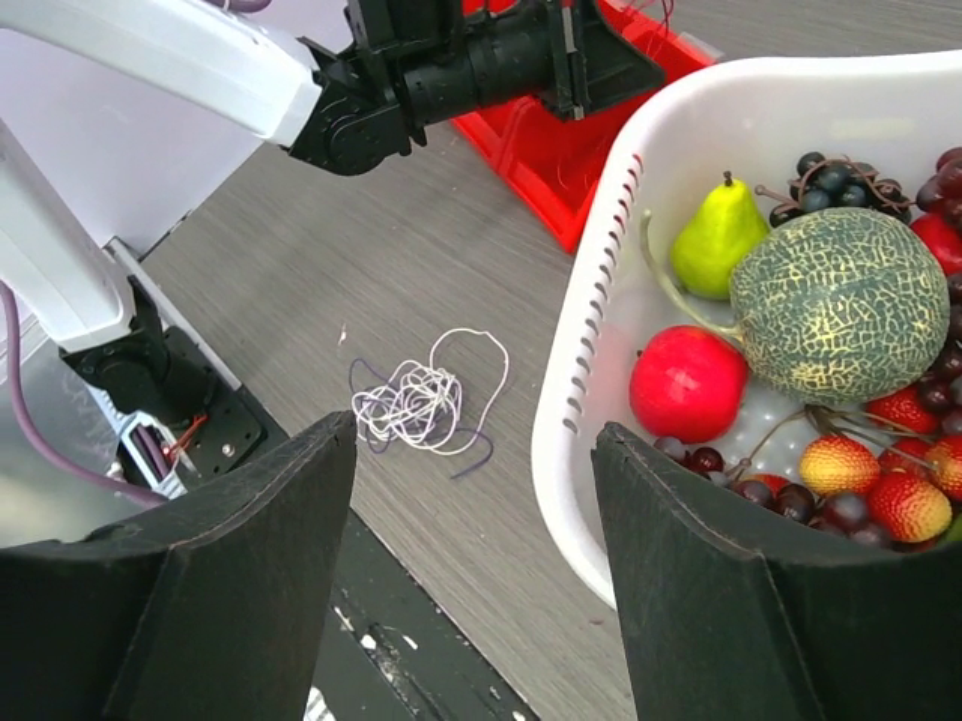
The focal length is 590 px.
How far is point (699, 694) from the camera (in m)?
0.081
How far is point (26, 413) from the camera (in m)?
0.451
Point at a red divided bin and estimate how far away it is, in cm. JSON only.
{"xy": [549, 158], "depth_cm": 54.9}
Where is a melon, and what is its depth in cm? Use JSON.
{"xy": [839, 299], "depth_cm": 30.9}
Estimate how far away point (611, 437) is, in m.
0.133
